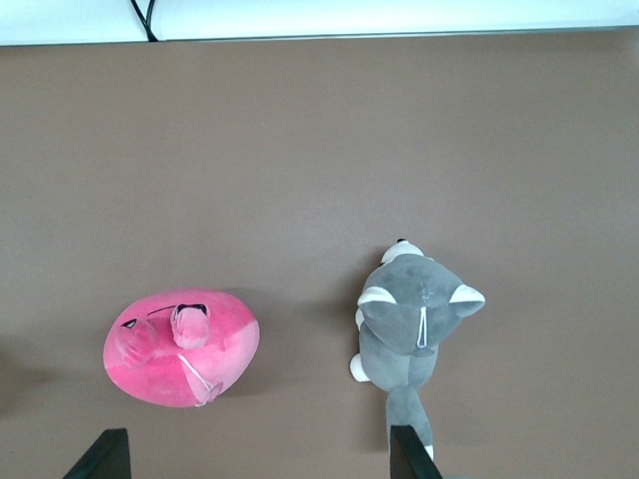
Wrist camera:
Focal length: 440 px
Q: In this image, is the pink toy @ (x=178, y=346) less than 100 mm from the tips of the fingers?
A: No
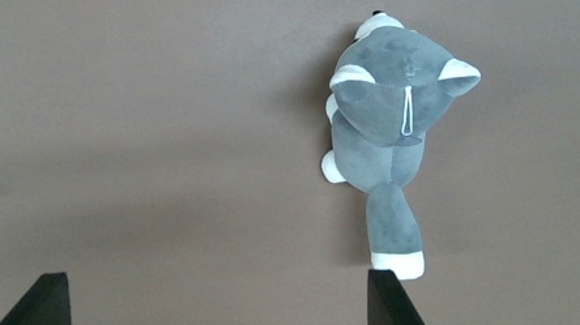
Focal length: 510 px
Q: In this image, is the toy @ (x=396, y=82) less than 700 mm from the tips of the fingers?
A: Yes
